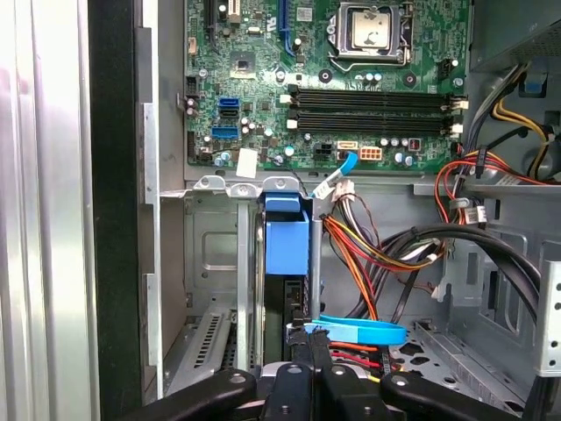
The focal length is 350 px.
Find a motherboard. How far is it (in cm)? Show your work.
Location: (304, 82)
Opposite edges: (185, 81), (463, 86)
Span in pixels = √((463 - 185)² + (86 - 81)²) = 278 px
Real span ≈ 24.4 cm
Depth = focal length · real span / span in pixels = 350 · 24.4 / 278 = 30.7 cm
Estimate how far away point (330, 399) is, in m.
0.101
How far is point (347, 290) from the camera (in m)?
0.332
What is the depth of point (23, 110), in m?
0.312
